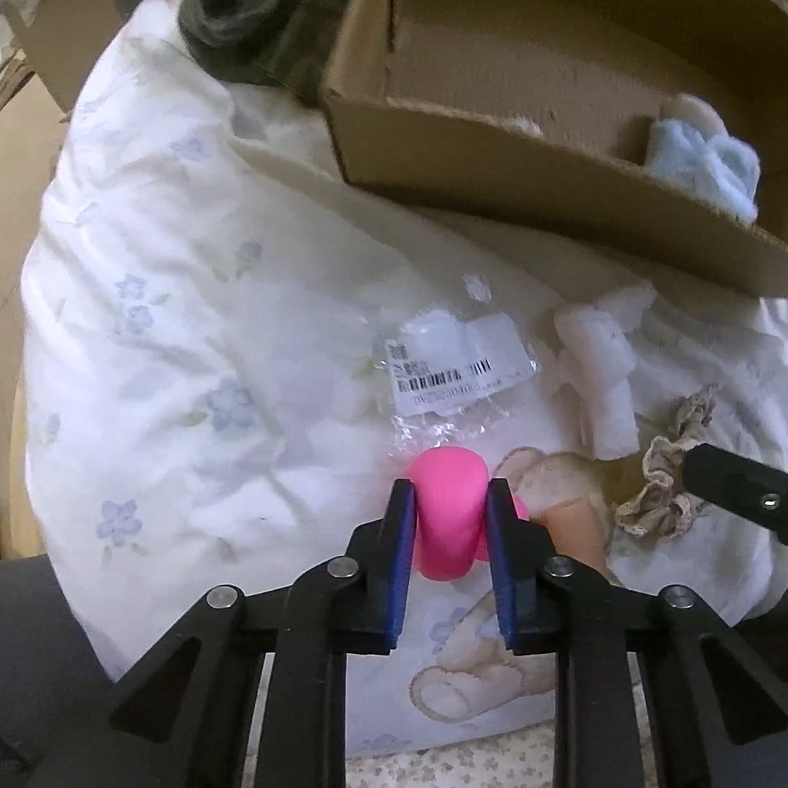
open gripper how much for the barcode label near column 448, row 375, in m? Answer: I'd say 0.038 metres.
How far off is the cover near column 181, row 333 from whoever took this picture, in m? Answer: It's 0.139 metres away.
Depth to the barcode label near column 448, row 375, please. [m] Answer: Its depth is about 0.149 metres.
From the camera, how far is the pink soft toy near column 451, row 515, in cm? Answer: Roughly 11.3 centimetres.
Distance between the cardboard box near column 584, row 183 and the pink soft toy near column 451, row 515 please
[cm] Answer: Around 11.0 centimetres, point to point.
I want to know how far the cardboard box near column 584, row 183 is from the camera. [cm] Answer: Estimated at 11.1 centimetres.
